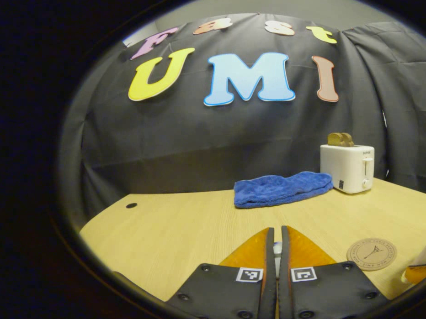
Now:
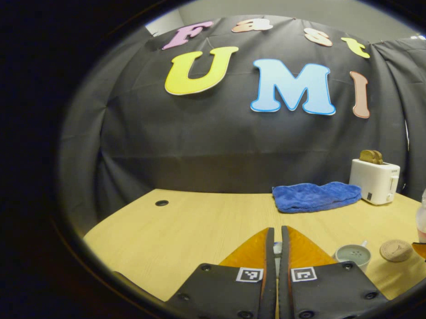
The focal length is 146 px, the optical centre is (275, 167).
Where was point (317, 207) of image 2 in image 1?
[277, 201]
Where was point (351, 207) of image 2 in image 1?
[320, 199]
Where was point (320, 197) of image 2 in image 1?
[283, 189]
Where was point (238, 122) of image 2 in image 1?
[193, 119]
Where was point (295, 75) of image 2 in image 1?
[250, 66]
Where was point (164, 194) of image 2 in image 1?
[135, 197]
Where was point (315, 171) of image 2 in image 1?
[280, 161]
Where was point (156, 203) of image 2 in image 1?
[127, 206]
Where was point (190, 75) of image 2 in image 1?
[149, 81]
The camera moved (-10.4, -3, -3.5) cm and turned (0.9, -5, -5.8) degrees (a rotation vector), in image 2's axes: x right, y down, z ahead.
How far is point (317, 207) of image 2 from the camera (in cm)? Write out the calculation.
Match in image 1: (277, 201)
Lens distortion: too large to triangulate
Depth by eye ≈ 43.8 cm
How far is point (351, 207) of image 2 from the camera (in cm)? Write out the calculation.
Match in image 1: (320, 199)
Lens distortion: too large to triangulate
Depth by eye ≈ 44.6 cm
